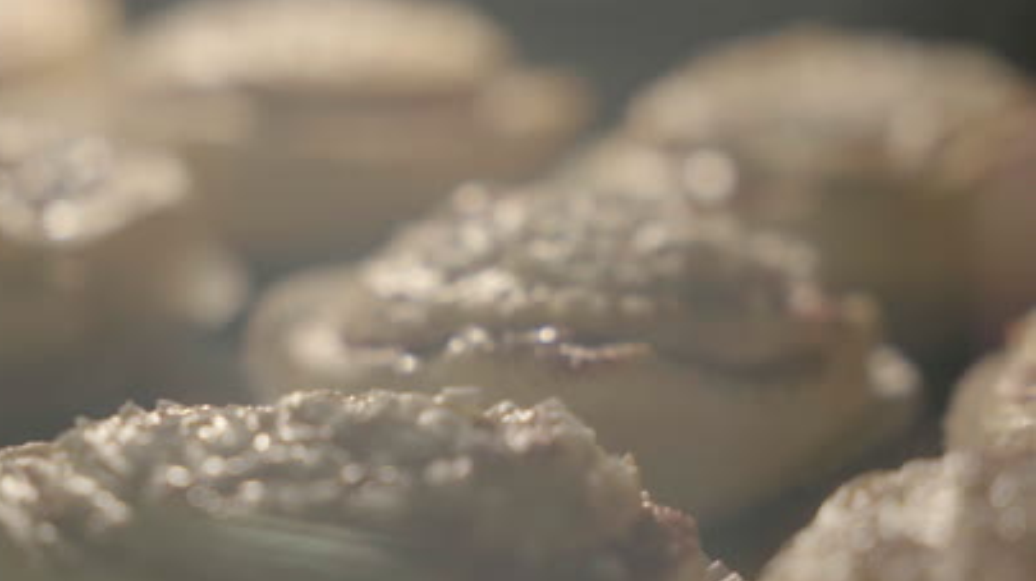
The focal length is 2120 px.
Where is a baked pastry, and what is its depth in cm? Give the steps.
Position in the image: (604, 336)
Opposite edges: (272, 290), (917, 387)
Apparent span = sqrt((917 - 272)**2 + (387 - 290)**2) = 652 px
Physical span ~ 7.5 cm
Depth = focal length * physical span / apparent span = 2120 * 7.5 / 652 = 24.4 cm
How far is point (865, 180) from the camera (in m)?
0.293
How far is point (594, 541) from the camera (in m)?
0.194
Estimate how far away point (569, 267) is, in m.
0.244
